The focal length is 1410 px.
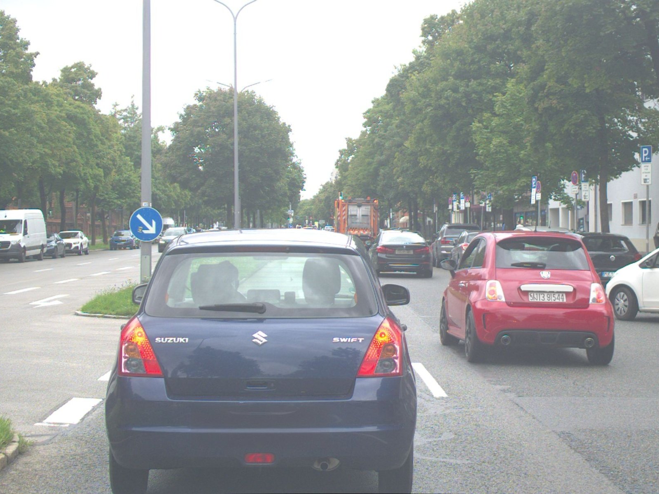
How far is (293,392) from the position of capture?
711cm

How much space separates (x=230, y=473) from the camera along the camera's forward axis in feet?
23.4

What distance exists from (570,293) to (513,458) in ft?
18.1

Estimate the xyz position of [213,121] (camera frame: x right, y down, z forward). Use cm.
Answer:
(-617, -665, 7508)

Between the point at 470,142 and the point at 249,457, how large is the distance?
55575 mm

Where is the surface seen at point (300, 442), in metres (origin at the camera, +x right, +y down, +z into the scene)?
(-0.14, 0.98, 7.13)

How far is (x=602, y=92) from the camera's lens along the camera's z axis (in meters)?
37.7

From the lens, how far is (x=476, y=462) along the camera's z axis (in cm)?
924

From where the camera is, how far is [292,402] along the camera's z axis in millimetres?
7140

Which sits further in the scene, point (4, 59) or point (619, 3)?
point (4, 59)

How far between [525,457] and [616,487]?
3.65ft

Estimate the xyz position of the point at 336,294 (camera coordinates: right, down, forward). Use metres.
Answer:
(0.04, 0.25, 7.32)

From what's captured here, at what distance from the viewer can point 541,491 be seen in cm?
825

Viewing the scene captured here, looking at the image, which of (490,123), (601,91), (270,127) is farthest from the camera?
(270,127)

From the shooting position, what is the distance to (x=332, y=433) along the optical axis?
7.05 meters

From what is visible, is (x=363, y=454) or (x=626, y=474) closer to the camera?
(x=363, y=454)

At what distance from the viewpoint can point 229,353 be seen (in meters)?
7.17

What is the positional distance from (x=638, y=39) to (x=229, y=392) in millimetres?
25409

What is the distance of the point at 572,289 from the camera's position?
581 inches

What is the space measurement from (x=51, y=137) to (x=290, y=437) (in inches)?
2567

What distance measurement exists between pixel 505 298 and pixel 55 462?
6.86 m

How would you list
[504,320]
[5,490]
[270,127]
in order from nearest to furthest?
[5,490]
[504,320]
[270,127]

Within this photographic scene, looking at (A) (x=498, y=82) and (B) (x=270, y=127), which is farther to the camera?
(B) (x=270, y=127)
